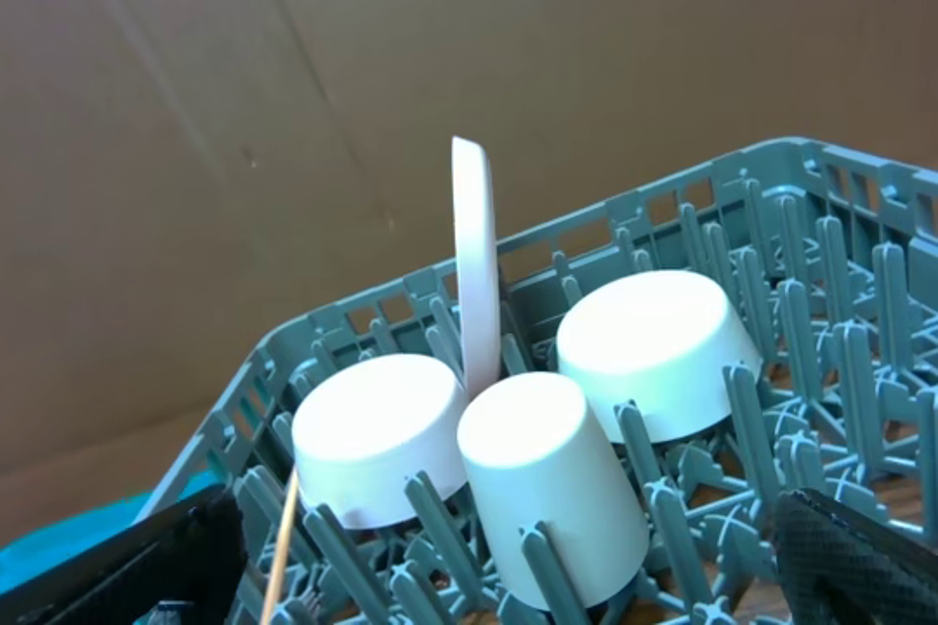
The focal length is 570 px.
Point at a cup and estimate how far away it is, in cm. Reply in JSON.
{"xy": [546, 476], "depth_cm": 21.3}
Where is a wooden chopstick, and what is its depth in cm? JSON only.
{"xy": [292, 488], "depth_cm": 33.7}
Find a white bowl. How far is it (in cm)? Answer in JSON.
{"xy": [650, 335], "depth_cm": 29.1}
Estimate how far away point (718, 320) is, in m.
0.288
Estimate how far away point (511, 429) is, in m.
0.224
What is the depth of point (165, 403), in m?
0.697
